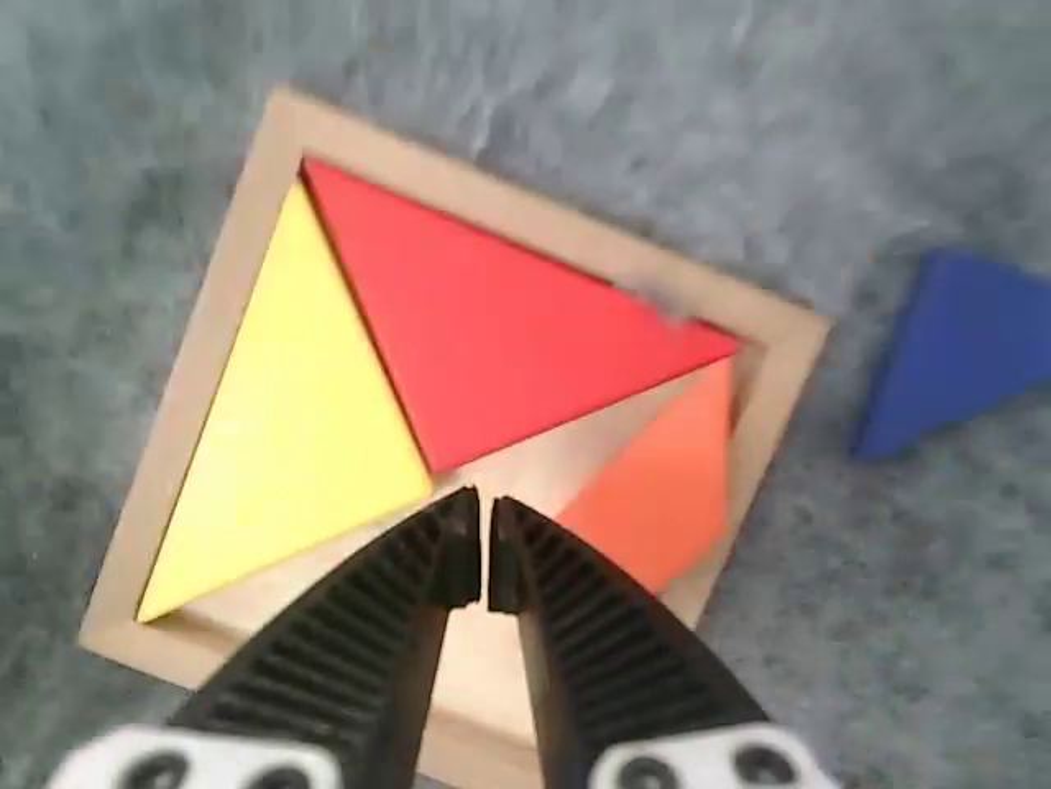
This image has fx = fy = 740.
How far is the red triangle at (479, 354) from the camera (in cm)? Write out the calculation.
Actual size ≈ 5.0 cm
Endpoints: (431, 468), (525, 249)
Apparent size = √((525 - 431)² + (468 - 249)²) = 238 px
Depth = focal length × actual size / apparent size = 740 × 5.0 / 238 = 15.5 cm
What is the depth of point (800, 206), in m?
0.155
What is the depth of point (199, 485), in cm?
16.0
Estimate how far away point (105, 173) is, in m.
0.161
